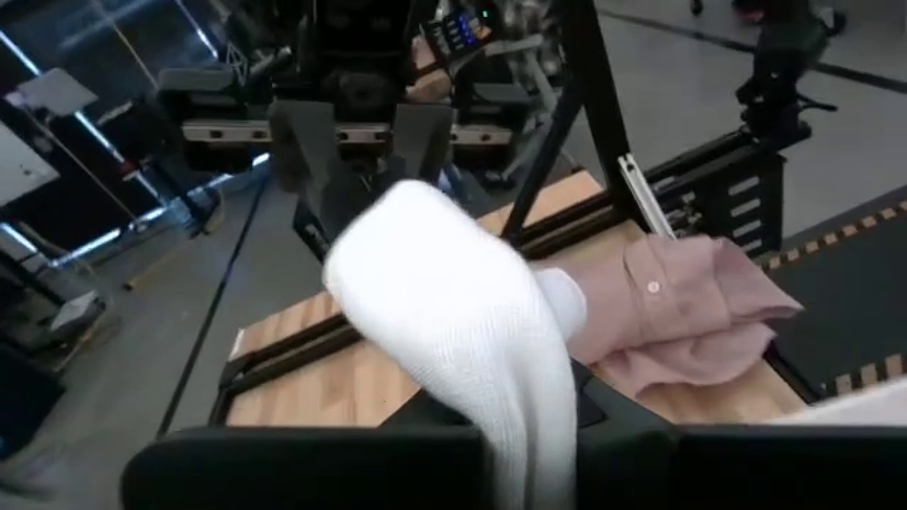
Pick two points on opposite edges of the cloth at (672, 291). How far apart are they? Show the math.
Physical size ≈ 17.1 cm
Endpoints: (654, 236), (702, 384)
Size in pixels = √((702 − 654)² + (384 − 236)²) = 156 px
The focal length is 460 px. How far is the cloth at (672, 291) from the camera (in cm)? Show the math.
Distance = focal length × physical size / size in pixels = 460 × 17.1 / 156 = 50.4 cm
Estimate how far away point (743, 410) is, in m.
0.429
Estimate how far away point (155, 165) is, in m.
3.904
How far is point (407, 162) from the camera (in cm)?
22.4
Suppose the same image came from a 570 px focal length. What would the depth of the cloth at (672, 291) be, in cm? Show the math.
Distance = focal length × physical size / size in pixels = 570 × 17.1 / 156 = 62.5 cm
